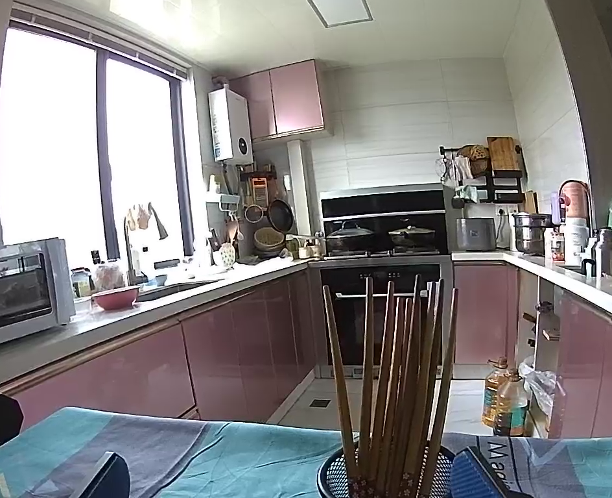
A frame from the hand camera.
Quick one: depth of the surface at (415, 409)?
Approximately 0.240 meters.
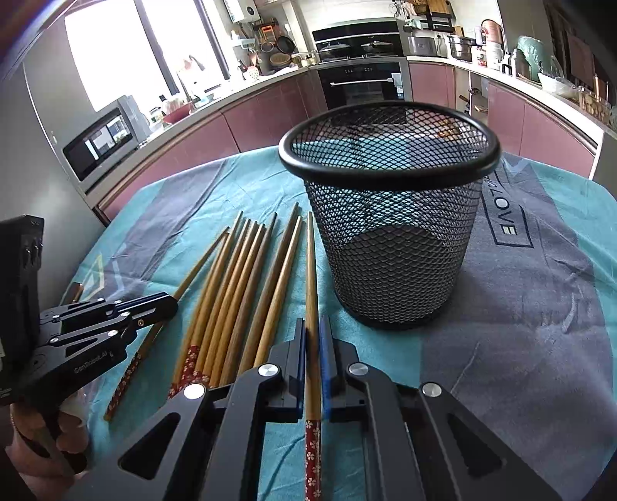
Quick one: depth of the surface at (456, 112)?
Approximately 0.079 meters.
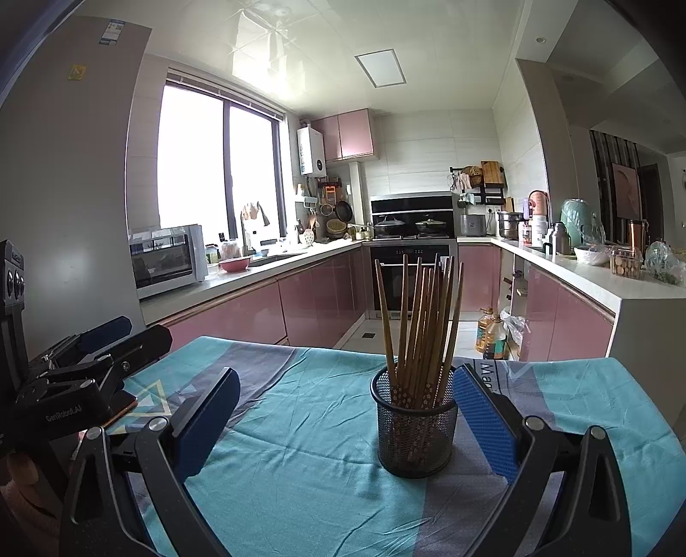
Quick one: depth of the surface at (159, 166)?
Approximately 1.155 meters.
